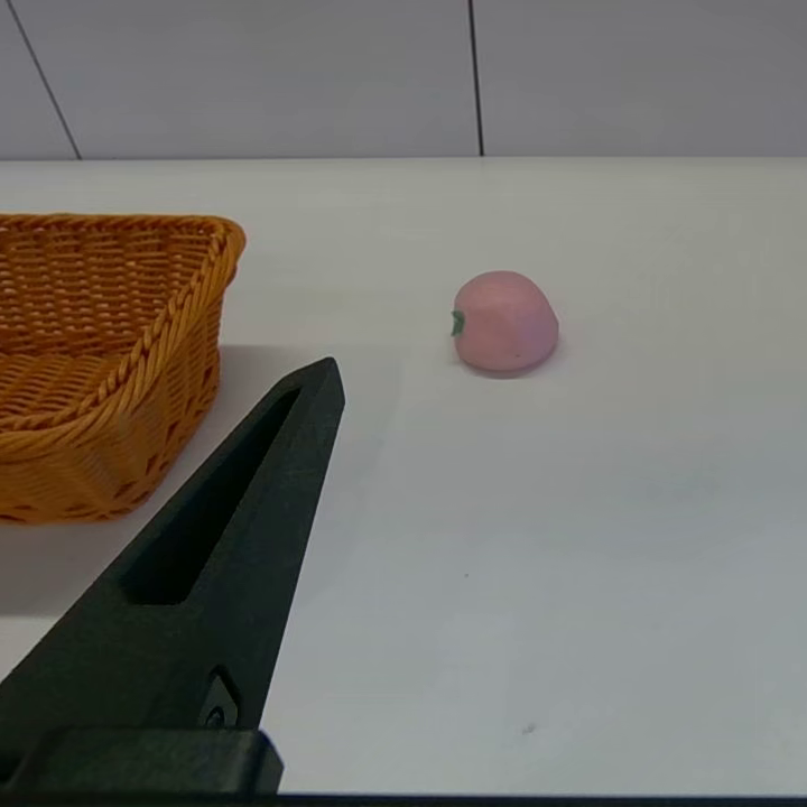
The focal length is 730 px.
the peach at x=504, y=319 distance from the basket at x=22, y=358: 310 millimetres.
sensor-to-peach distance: 427 millimetres.
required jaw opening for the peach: 63 millimetres.
